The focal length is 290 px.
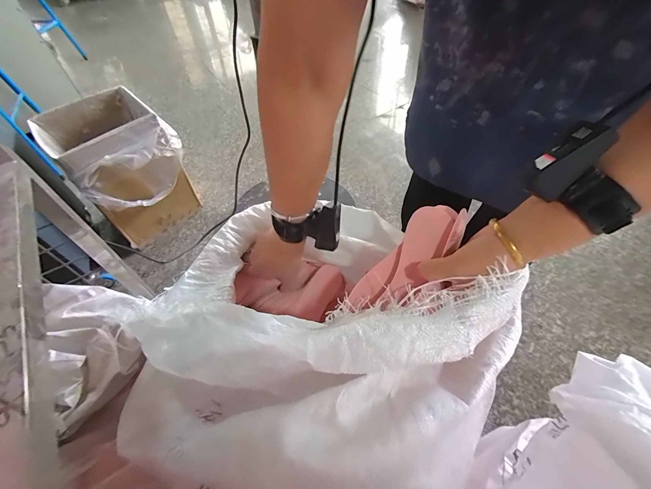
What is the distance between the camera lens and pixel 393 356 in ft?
0.88

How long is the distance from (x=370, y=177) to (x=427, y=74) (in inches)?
24.21

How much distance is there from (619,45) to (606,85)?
1.64 inches

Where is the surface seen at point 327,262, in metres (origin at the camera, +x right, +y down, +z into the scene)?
(0.004, 0.035, 0.566)

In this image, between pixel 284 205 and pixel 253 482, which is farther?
pixel 284 205

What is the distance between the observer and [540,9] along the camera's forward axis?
0.38m

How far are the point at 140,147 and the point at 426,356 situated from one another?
869 millimetres

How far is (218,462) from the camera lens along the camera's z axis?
28.9 cm

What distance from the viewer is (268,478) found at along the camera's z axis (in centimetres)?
28.6

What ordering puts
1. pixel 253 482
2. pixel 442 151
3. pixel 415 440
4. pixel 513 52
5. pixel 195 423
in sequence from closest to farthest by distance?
pixel 415 440, pixel 253 482, pixel 195 423, pixel 513 52, pixel 442 151

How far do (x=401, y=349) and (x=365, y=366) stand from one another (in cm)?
3.8

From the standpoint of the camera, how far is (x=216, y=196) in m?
1.12

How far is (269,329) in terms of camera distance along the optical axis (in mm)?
312

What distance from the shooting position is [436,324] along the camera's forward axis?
11.01 inches

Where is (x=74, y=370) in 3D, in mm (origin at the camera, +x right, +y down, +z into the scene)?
(-366, 184, 428)

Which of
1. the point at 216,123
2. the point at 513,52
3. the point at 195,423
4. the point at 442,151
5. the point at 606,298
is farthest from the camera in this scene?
the point at 216,123

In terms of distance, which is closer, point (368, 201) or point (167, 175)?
point (167, 175)

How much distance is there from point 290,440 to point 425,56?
1.894 ft

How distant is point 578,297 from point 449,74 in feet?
2.32

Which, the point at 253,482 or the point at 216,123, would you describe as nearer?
the point at 253,482

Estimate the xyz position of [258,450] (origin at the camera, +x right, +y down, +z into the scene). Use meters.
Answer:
(-0.062, 0.190, 0.272)

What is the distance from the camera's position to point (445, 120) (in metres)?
0.51

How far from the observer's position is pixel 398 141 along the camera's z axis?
50.92 inches
